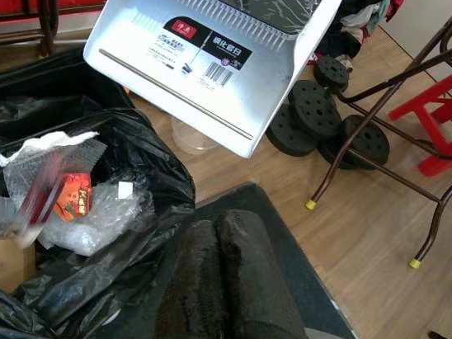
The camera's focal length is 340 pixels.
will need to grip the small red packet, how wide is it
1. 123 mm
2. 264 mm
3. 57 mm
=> 3. 57 mm
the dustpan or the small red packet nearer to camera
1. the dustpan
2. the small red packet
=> 1. the dustpan
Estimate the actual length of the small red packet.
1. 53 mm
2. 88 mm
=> 2. 88 mm
